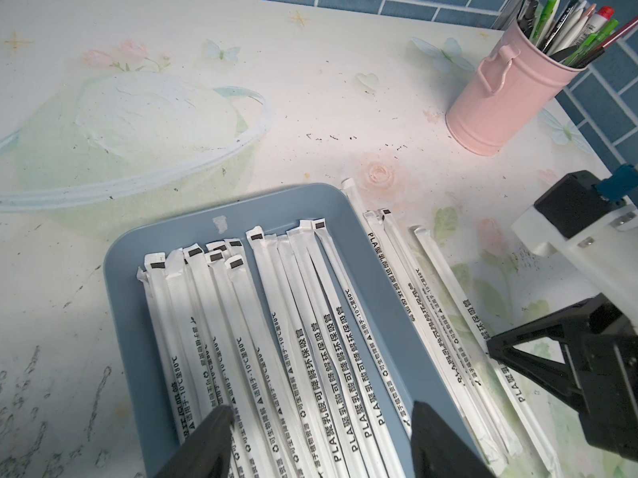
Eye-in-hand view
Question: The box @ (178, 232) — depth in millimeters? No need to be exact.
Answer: 204

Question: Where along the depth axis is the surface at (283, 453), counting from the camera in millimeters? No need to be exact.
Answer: 171

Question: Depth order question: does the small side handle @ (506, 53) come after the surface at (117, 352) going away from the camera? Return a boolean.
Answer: true

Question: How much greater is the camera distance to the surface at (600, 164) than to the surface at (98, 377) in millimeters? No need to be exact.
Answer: 277

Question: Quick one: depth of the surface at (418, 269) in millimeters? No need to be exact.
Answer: 266

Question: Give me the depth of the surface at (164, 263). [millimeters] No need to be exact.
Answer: 207

